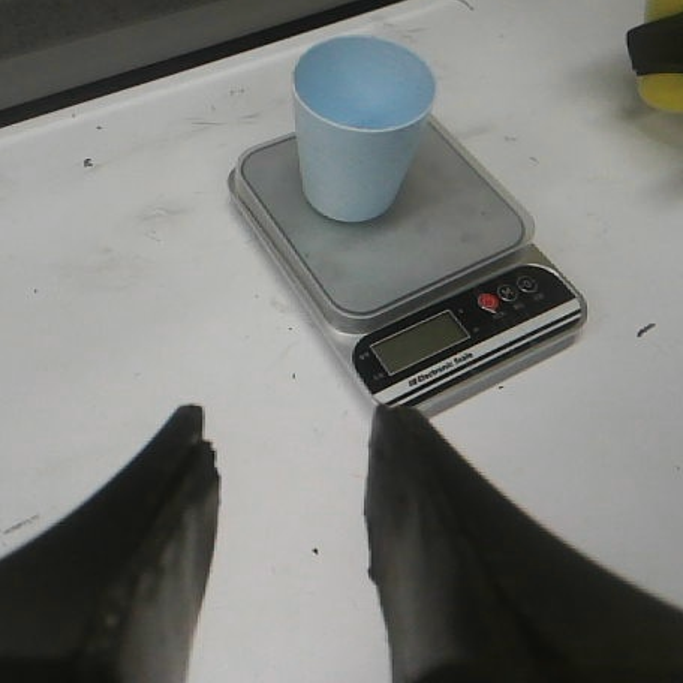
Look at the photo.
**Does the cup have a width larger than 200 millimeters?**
no

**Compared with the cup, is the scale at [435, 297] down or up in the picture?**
down

